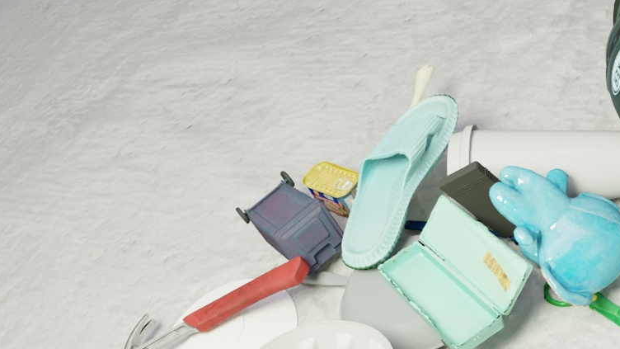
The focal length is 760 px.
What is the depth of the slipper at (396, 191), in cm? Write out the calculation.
Edge pixels: (438, 94), (349, 267)
Actual size across the line of sight ≈ 25.9 cm
Size in the image = √((438 − 349)² + (267 − 94)²) = 195 px
Distance from the camera = focal length × actual size / size in the image = 760 × 25.9 / 195 = 100.9 cm
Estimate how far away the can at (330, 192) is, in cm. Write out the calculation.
Edge pixels: (302, 179), (355, 197)
Actual size across the line of sight ≈ 8.4 cm
Size in the image = √((355 − 302)² + (197 − 179)²) = 56 px
Distance from the camera = focal length × actual size / size in the image = 760 × 8.4 / 56 = 114.0 cm
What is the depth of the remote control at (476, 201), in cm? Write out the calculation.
Edge pixels: (441, 179), (512, 235)
Actual size across the line of sight ≈ 11.0 cm
Size in the image = √((512 − 441)² + (235 − 179)²) = 90 px
Distance from the camera = focal length × actual size / size in the image = 760 × 11.0 / 90 = 92.9 cm
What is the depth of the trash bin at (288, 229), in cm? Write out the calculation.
Edge pixels: (266, 195), (336, 259)
Actual size across the line of sight ≈ 13.8 cm
Size in the image = √((336 − 266)² + (259 − 195)²) = 95 px
Distance from the camera = focal length × actual size / size in the image = 760 × 13.8 / 95 = 110.4 cm
